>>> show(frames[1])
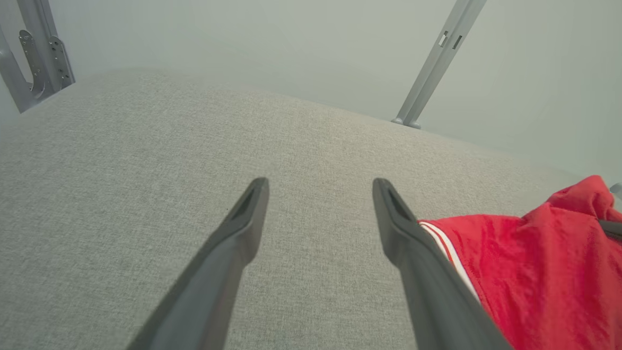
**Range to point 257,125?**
33.8 cm

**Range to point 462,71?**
70.2 cm

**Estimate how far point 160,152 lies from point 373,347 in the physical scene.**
26.2 cm

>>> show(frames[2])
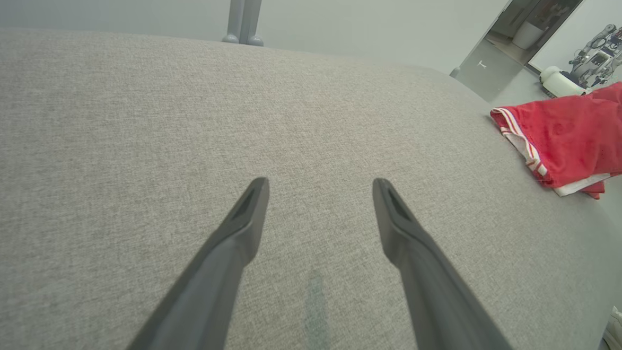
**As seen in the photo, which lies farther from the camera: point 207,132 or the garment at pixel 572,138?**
The garment at pixel 572,138

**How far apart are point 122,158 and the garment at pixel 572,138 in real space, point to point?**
55.8 cm

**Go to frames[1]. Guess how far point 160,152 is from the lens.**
26.4 cm

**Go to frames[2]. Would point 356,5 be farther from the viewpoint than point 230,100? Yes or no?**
Yes

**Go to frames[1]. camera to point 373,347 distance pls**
18.5 cm

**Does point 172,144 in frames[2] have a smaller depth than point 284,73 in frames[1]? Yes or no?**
Yes

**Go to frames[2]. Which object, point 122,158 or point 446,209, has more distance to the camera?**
Point 446,209

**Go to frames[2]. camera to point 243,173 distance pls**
17.6 cm

